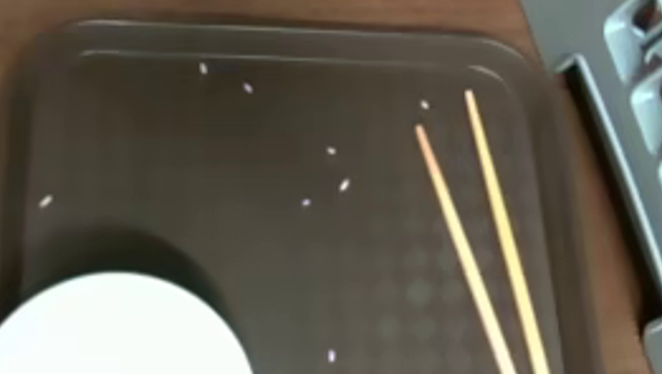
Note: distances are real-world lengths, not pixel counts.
distance between pixel (493, 137) and pixel (142, 59) - 19.7 centimetres.
lens-to-pixel (493, 137) distance - 46.1 centimetres.
measured distance pixel (56, 248) to pixel (271, 223) - 10.7 centimetres.
point-to-point distance pixel (213, 349)–pixel (468, 36) - 23.6 centimetres.
pixel (612, 140) distance to camera - 44.2 centimetres.
